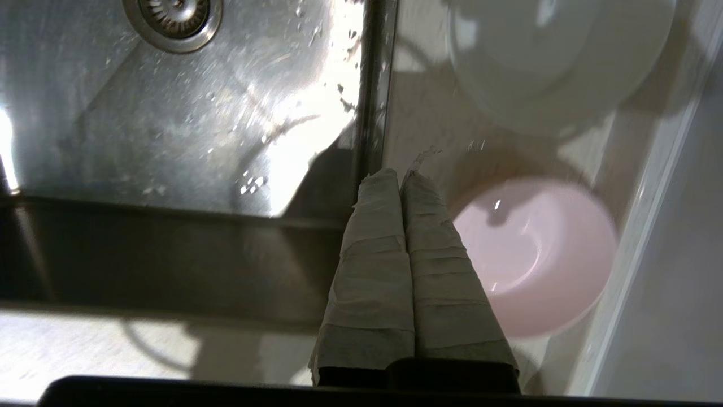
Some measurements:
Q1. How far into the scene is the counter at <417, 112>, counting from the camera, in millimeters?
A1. 268

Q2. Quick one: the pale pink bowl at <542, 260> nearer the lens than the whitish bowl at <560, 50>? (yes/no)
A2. No.

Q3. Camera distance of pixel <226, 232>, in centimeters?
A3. 47.7

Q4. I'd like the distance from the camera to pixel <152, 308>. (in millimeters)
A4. 328

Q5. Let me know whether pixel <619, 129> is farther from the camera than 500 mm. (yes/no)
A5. No.

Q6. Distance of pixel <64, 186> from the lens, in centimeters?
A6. 49.7

